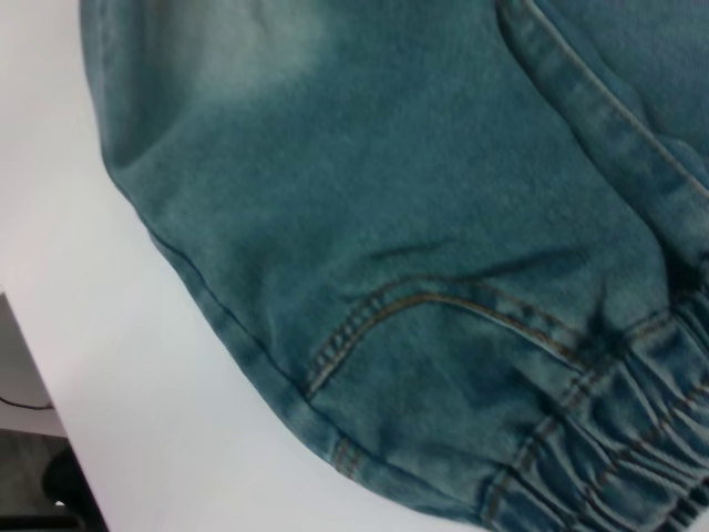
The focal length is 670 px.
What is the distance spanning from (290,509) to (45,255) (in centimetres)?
18.6

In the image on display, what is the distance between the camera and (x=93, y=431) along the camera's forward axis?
0.302 m

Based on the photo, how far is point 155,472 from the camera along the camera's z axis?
285mm

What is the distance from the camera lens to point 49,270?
1.119 feet

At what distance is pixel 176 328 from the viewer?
0.304 meters

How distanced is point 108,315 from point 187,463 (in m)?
0.085

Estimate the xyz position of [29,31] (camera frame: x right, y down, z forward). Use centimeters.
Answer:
(-19.9, -14.1, 40.5)

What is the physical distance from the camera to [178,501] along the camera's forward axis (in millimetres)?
277

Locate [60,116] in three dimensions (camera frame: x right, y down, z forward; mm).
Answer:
(-166, -83, 373)

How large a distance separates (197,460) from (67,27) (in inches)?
10.48

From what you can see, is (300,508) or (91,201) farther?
(91,201)

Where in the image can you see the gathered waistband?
(598,444)

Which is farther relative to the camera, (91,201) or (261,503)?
(91,201)

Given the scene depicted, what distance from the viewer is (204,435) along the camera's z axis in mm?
283

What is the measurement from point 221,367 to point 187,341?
0.022 m

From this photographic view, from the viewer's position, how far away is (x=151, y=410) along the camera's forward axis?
29.5 centimetres

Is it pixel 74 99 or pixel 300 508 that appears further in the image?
pixel 74 99

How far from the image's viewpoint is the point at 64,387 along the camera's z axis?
0.315m
